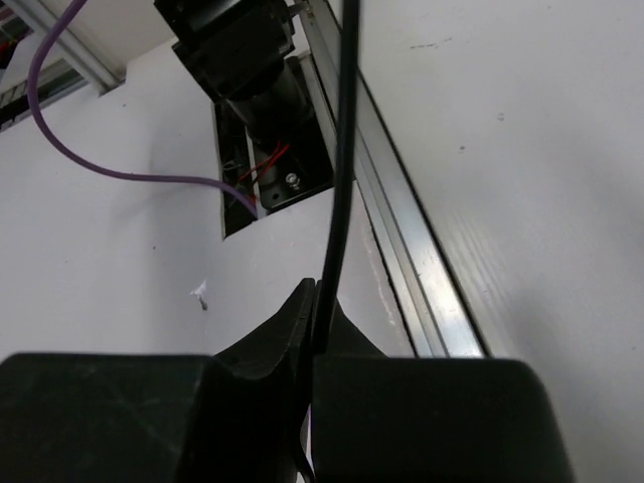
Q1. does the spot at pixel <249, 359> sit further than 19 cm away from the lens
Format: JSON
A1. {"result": false}

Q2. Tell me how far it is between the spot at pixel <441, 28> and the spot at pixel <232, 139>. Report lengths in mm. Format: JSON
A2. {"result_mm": 238}

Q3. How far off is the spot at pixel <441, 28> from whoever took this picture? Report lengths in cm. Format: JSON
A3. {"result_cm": 38.9}

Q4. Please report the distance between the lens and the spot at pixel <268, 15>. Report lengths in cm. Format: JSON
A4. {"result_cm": 27.6}

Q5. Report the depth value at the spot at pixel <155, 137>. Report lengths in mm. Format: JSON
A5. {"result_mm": 474}

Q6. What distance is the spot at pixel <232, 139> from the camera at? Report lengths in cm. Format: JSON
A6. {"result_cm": 41.6}

